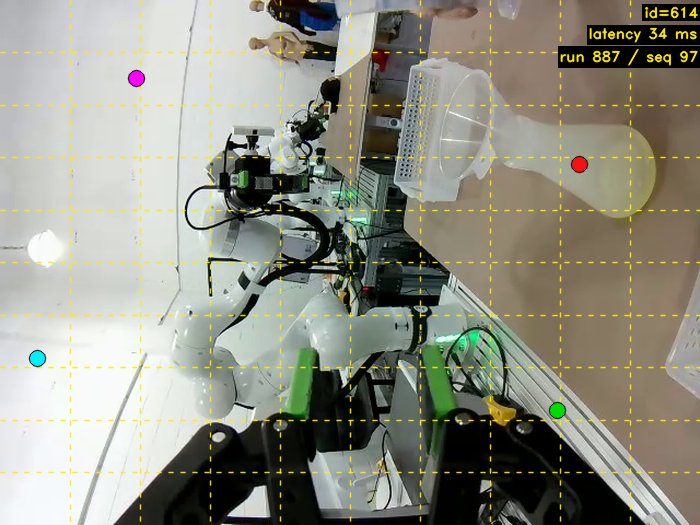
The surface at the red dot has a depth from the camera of 0.32 m.
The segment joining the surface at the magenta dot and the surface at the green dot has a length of 4.67 m.
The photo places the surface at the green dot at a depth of 0.63 m.
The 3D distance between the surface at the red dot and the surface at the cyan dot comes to 4.60 m.
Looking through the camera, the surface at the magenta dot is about 3.58 m away.
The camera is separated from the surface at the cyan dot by 3.13 m.
